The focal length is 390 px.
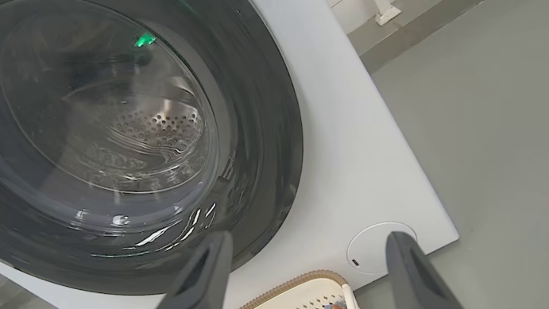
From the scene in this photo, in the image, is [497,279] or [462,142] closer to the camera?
[497,279]

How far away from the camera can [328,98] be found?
45.0 centimetres

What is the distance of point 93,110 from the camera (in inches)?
19.77

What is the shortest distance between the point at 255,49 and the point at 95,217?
0.338m

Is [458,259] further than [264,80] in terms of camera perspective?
Yes

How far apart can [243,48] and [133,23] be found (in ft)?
0.379

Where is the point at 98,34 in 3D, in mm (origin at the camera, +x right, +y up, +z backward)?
(-189, 128, -439)

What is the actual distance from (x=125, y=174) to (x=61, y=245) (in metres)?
0.125

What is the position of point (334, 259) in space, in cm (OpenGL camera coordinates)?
(9.0, -16.0, -58.7)

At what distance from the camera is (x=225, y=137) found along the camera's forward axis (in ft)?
1.583

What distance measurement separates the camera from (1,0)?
38.1 cm

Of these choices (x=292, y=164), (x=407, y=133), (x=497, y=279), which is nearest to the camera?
(x=292, y=164)

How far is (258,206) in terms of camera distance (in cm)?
47.4

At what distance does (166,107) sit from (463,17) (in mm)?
949

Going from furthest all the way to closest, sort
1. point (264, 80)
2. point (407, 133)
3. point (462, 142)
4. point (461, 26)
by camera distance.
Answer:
point (461, 26) → point (407, 133) → point (462, 142) → point (264, 80)

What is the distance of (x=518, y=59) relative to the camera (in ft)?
2.723

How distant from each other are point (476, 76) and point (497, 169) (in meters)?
0.311

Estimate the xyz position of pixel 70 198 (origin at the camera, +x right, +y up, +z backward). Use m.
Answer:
(-0.274, -0.060, -0.536)

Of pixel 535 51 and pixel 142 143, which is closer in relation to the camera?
pixel 142 143

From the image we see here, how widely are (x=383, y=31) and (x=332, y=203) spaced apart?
2.718ft

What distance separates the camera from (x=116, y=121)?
0.513m

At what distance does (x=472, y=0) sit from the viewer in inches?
43.34

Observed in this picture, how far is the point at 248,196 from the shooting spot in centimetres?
47.1
